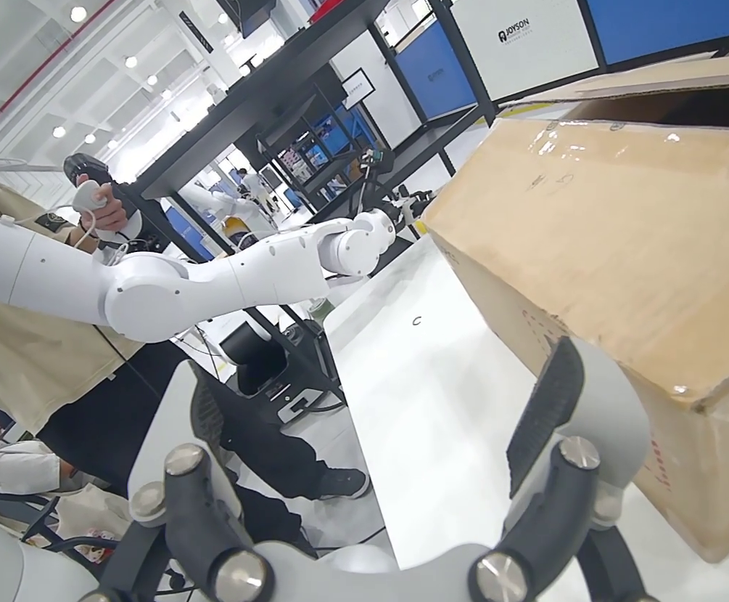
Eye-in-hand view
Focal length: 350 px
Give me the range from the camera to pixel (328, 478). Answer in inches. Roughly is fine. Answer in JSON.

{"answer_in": 37}

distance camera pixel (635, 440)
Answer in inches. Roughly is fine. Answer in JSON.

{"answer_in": 3}

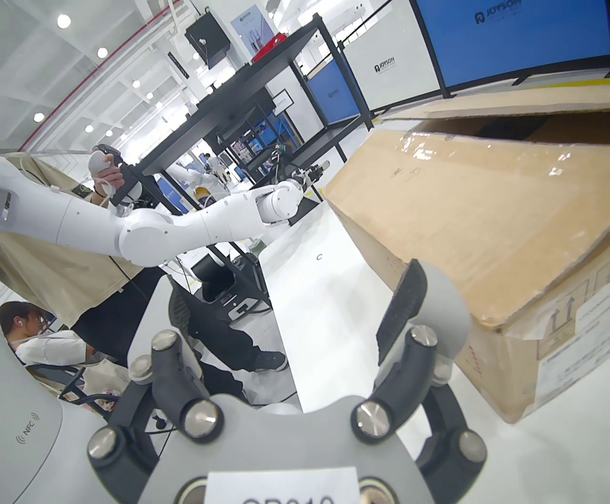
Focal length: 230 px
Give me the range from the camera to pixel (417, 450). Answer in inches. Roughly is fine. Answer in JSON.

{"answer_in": 9}

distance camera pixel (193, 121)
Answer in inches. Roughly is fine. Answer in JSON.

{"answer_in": 27}

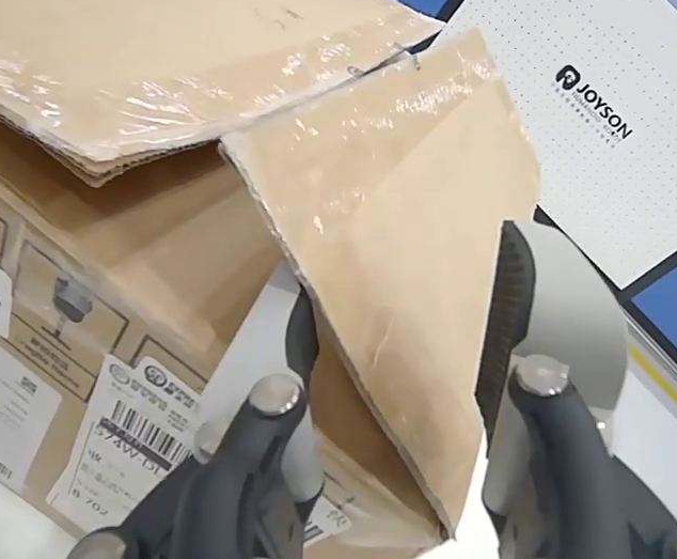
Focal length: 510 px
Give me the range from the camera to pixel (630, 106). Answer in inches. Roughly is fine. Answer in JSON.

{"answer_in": 77}

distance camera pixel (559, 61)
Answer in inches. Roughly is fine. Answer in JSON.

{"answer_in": 81}

